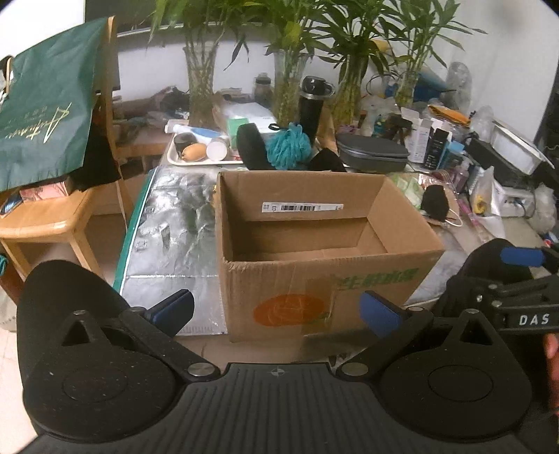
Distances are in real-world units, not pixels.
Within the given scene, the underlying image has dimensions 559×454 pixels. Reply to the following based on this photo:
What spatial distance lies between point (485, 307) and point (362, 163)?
0.576 m

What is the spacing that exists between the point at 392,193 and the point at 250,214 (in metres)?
0.214

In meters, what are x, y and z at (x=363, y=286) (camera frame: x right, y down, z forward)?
(0.096, 0.060, 0.272)

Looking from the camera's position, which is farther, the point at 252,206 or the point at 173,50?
the point at 173,50

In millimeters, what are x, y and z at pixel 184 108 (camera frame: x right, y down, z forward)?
(-362, -484, 883)

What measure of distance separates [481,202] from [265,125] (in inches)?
26.92

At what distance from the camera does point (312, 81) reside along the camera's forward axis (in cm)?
54.5

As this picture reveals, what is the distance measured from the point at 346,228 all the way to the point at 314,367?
384mm

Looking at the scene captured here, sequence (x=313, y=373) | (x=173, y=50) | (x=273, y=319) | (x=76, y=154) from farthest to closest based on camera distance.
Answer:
1. (x=173, y=50)
2. (x=76, y=154)
3. (x=273, y=319)
4. (x=313, y=373)

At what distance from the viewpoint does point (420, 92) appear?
99.9 centimetres

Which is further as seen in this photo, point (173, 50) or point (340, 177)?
point (173, 50)

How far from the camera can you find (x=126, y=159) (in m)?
0.965

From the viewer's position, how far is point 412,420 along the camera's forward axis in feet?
0.129

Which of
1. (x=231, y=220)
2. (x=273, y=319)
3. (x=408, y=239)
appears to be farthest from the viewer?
(x=231, y=220)

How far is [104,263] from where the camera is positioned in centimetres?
88.5

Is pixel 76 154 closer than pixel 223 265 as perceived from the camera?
No

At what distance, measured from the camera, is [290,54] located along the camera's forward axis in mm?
586

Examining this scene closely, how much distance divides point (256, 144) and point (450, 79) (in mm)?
1333

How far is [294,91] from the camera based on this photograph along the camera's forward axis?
2.230ft

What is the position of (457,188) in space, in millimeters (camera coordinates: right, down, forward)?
(553, -136, 648)

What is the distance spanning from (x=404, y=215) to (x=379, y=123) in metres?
0.593

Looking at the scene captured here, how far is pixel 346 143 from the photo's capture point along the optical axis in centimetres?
66.4

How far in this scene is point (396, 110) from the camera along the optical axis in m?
0.771
